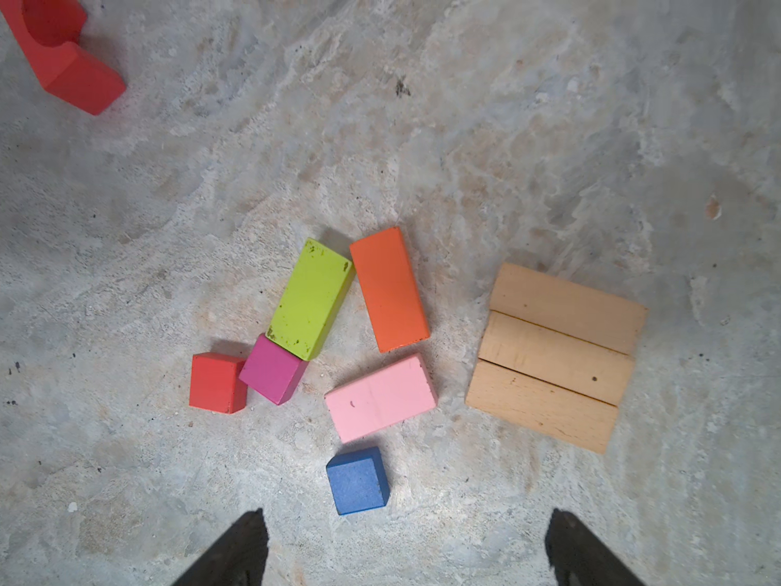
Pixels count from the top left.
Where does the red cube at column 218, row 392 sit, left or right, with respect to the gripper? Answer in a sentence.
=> To grasp the red cube at column 218, row 392, the jaws have to slide left.
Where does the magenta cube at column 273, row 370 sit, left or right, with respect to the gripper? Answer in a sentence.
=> To grasp the magenta cube at column 273, row 370, the jaws have to slide left.
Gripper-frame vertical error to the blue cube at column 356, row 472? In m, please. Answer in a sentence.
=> For the arm to point straight at the blue cube at column 356, row 472, its up/down shift in the gripper's frame is 0.070 m down.
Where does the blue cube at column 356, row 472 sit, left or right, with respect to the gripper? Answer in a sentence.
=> To grasp the blue cube at column 356, row 472, the jaws have to slide left.
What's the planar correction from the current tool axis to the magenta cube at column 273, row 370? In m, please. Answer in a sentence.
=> In the tool frame, pointing the fingers straight at the magenta cube at column 273, row 370 calls for a shift of 0.075 m left and 0.022 m down.
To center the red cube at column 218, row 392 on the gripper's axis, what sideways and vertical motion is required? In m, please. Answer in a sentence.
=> The sideways and vertical offset from the gripper's axis to the red cube at column 218, row 392 is 0.112 m left and 0.037 m down.
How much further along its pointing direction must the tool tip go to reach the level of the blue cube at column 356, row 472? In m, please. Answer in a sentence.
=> Projected onto the approach axis, the distance from the fingertips to the blue cube at column 356, row 472 comes to 0.085 m.
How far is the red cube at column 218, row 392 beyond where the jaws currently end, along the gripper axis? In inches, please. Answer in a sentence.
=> Measured along the approach axis, the fingertips are short of the red cube at column 218, row 392 by 4.5 in.
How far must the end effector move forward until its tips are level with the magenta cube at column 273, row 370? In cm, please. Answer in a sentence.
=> In the gripper's forward direction, the gap from the tips to the magenta cube at column 273, row 370 measures 11.3 cm.
